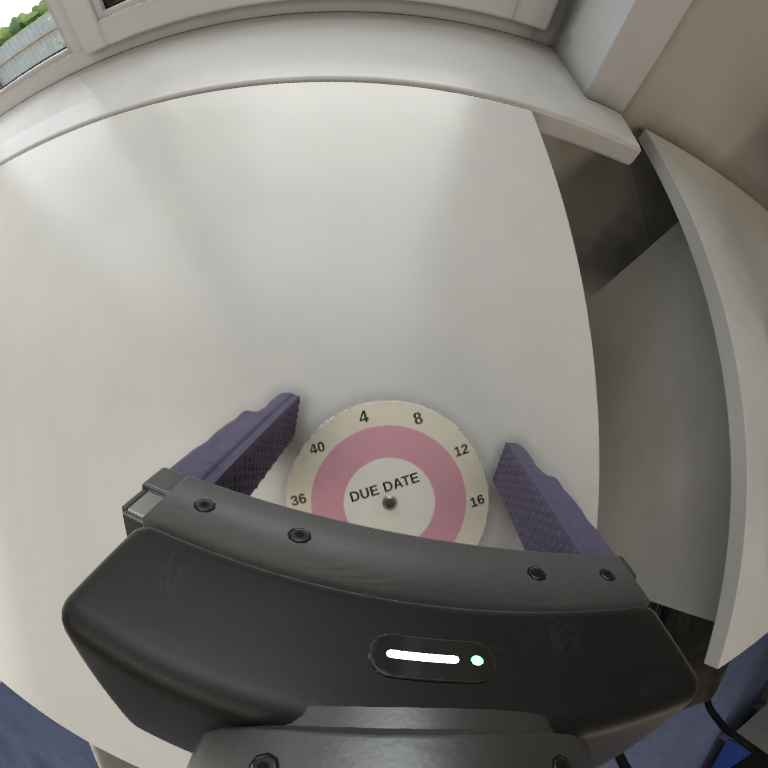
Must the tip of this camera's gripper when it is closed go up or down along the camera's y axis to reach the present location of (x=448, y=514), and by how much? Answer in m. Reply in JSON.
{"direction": "down", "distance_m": 0.040}

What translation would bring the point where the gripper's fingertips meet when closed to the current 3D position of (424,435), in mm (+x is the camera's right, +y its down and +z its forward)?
(13, -2, 4)

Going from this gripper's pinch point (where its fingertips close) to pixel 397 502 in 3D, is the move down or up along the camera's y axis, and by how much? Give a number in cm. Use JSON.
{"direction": "down", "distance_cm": 3.2}

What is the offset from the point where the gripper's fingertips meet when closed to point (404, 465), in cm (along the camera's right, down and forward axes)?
(0.2, 1.3, -0.1)

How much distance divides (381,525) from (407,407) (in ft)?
0.211

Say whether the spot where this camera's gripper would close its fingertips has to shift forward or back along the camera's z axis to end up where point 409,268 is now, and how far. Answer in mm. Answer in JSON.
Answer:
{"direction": "forward", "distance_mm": 32}

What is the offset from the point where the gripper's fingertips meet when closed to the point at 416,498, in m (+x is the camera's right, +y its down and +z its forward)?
(0.009, 0.030, -0.004)

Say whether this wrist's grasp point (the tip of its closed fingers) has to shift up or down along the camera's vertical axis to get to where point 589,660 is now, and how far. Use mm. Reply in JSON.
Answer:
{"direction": "down", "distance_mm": 17}

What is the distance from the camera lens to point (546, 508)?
0.120m

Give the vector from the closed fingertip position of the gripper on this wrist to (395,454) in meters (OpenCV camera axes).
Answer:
(-0.002, 0.007, 0.001)

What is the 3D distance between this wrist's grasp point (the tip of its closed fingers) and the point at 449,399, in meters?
0.037

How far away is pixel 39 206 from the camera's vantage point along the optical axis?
0.220m

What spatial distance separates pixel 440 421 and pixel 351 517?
0.229 feet

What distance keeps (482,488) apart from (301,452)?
9.9cm

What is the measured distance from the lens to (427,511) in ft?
0.582

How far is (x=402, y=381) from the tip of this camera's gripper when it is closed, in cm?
3.4

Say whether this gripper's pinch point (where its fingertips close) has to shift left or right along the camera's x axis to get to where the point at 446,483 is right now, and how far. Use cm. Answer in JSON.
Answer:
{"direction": "right", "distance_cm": 2.5}

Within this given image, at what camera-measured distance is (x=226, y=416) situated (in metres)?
0.186

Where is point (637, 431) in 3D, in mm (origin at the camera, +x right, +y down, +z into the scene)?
(393, 74, 449)

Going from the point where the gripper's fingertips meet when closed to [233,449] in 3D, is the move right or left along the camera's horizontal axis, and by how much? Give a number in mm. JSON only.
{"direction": "left", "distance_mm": 58}
